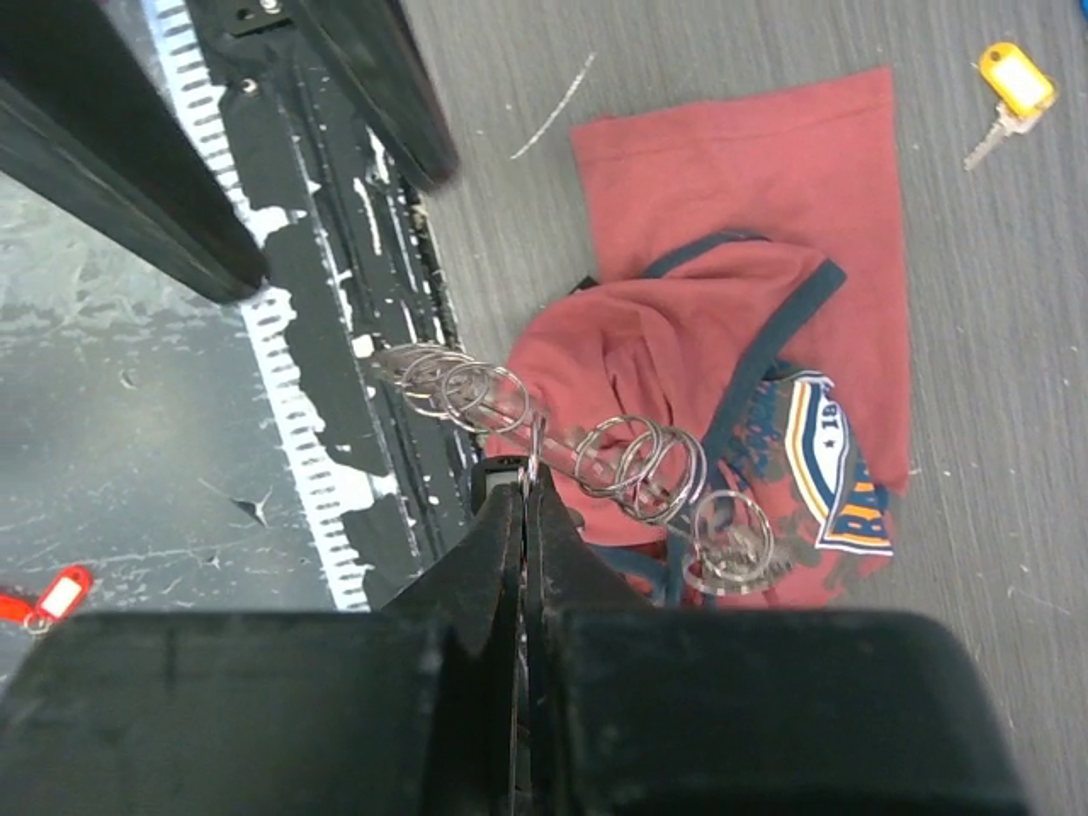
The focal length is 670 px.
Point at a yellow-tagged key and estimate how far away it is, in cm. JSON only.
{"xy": [1022, 85], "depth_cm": 38.7}
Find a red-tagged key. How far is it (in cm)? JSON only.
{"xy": [70, 587], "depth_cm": 47.9}
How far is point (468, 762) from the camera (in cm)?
5.7
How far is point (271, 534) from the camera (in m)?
0.47
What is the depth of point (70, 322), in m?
0.45
